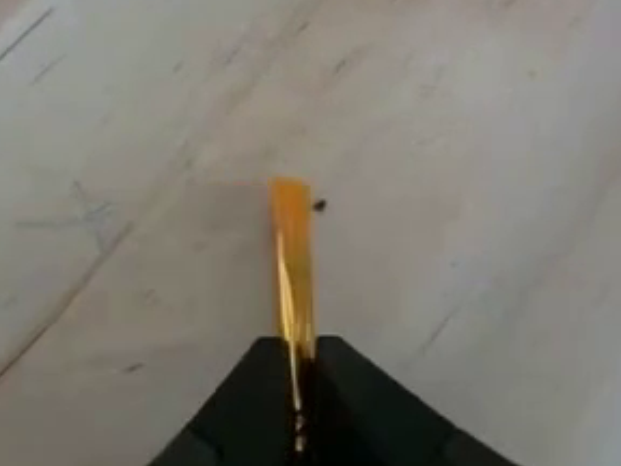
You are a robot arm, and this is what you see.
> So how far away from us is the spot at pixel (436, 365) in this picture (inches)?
4 in
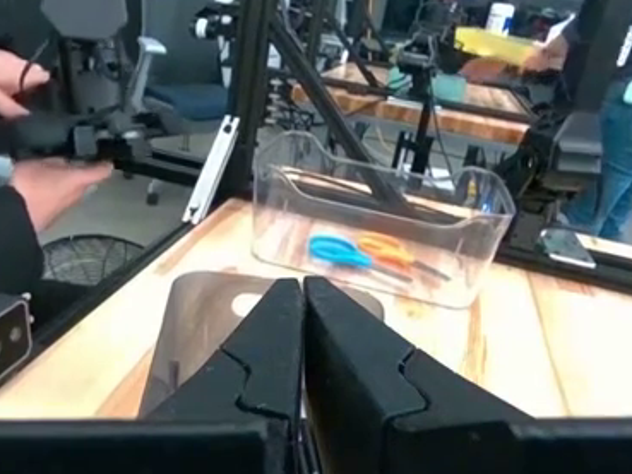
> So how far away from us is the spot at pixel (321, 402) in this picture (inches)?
4 in
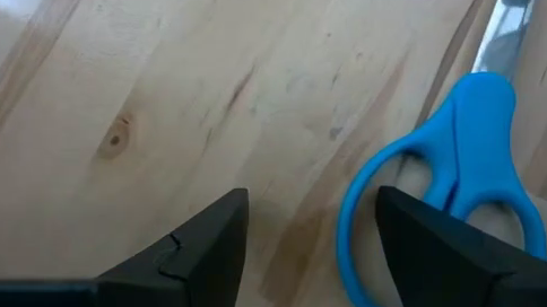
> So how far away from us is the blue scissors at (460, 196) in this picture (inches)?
4 in
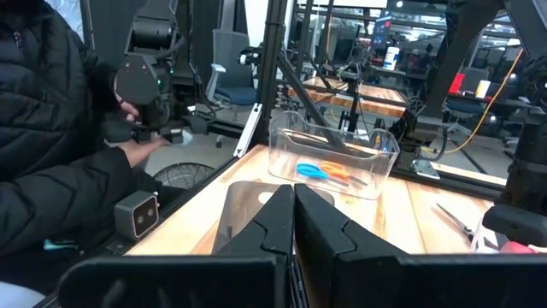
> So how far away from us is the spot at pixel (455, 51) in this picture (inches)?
21 in
